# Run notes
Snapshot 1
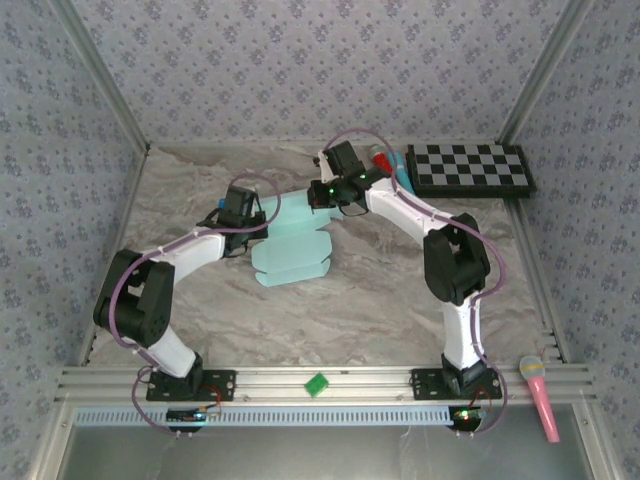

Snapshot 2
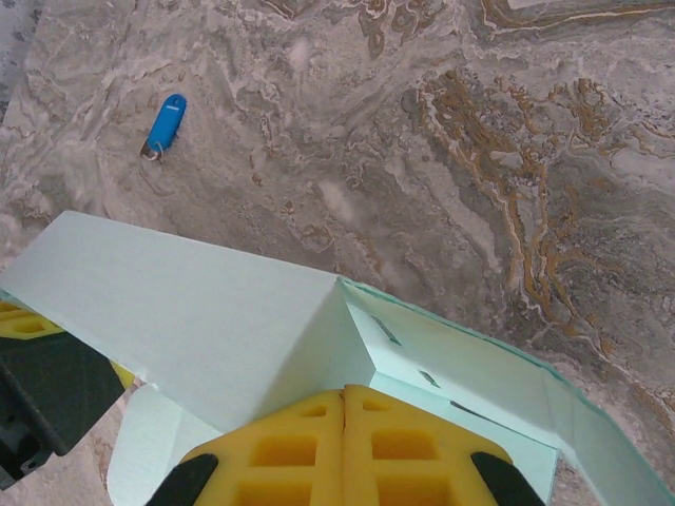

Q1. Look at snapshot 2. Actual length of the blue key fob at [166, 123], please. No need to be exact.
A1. 0.06 meters

